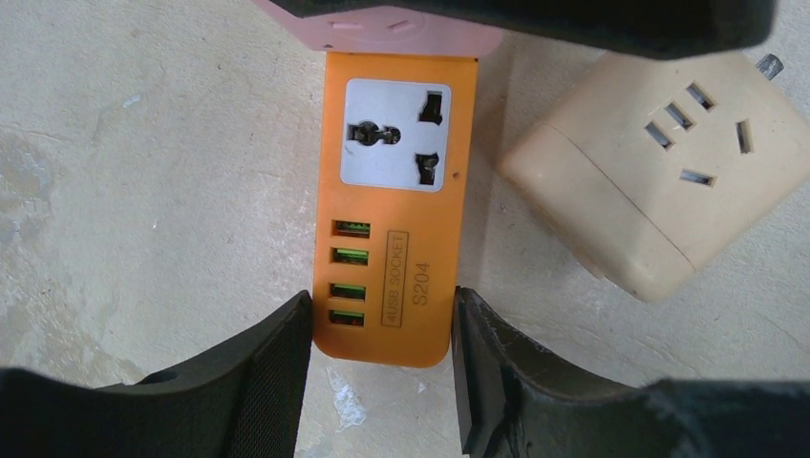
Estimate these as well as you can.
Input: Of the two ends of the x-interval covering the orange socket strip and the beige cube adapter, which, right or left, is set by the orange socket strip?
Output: Left
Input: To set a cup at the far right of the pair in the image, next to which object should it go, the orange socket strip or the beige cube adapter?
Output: The beige cube adapter
